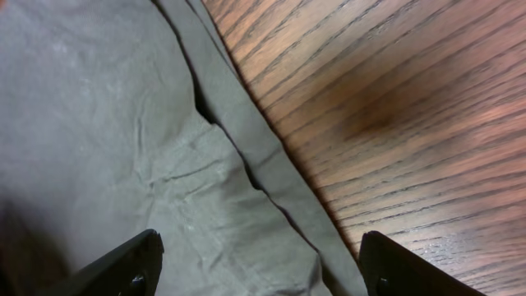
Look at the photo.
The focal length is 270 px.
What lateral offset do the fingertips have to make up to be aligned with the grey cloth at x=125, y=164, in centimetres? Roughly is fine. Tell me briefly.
Just about 10 centimetres left.

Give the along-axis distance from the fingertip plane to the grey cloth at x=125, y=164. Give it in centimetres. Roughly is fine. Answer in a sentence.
It's 10 centimetres.

